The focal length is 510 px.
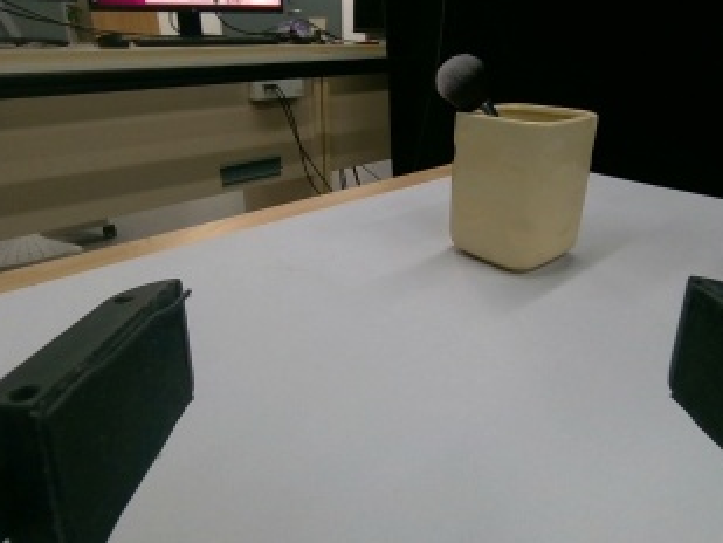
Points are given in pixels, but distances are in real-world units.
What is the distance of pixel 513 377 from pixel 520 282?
11.3cm

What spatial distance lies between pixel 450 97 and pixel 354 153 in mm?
1430

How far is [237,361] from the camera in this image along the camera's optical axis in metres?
0.271

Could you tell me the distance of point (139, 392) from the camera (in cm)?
7.5

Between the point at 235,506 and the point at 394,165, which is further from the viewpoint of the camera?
the point at 394,165

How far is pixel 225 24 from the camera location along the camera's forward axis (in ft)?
6.877

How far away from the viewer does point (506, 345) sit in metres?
0.282

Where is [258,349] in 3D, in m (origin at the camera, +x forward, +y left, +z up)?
(0.281, 0.056, -0.043)

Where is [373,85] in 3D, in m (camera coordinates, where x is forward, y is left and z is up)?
(1.684, -0.040, 0.622)

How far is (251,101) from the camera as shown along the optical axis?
1.473 meters

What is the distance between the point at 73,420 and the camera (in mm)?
61

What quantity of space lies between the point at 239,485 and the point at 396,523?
6.2 cm

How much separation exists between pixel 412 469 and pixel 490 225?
207mm

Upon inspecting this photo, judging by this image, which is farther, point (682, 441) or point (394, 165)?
point (394, 165)

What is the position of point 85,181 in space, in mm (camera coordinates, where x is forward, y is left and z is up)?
(1293, 700, 229)

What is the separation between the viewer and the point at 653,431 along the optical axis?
21.9 cm

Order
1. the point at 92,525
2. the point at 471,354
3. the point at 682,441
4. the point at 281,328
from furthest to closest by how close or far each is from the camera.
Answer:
1. the point at 281,328
2. the point at 471,354
3. the point at 682,441
4. the point at 92,525

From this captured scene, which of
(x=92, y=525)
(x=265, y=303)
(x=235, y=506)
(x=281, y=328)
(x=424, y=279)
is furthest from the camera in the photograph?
(x=424, y=279)

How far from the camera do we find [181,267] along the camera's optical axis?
0.377m

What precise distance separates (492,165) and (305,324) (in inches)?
6.51

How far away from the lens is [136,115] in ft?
4.267

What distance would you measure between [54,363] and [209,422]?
17.6 cm

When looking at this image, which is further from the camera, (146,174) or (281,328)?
(146,174)
